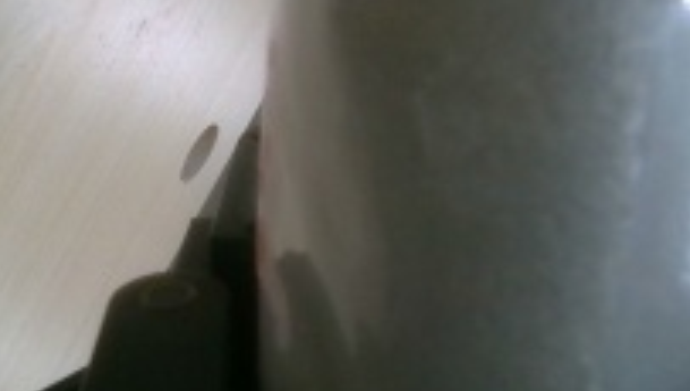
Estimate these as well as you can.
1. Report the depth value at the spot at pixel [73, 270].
471mm
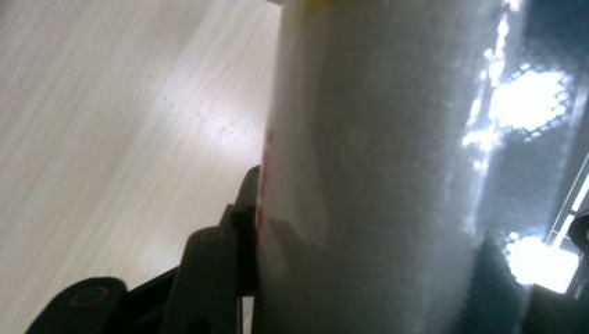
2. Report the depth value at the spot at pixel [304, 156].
65mm
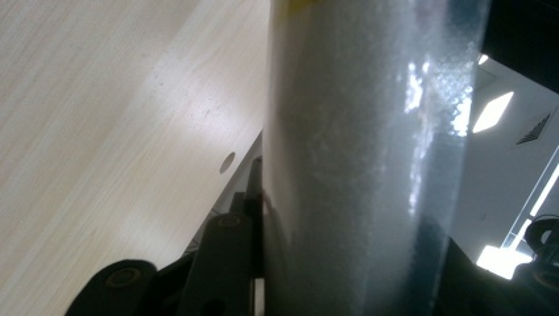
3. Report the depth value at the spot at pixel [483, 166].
2440mm
